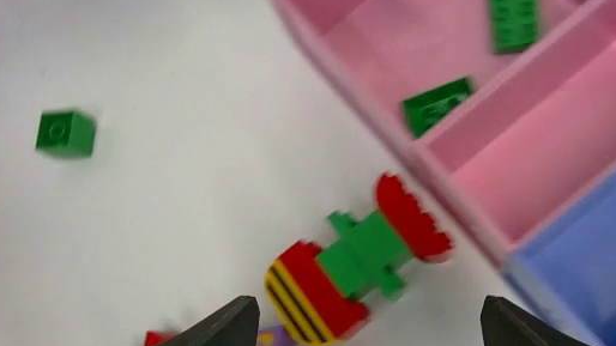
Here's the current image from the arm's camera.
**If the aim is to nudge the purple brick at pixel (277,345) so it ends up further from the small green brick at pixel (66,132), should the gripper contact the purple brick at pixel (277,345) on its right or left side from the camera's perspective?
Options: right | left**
left

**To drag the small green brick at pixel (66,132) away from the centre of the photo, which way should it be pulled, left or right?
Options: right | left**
left

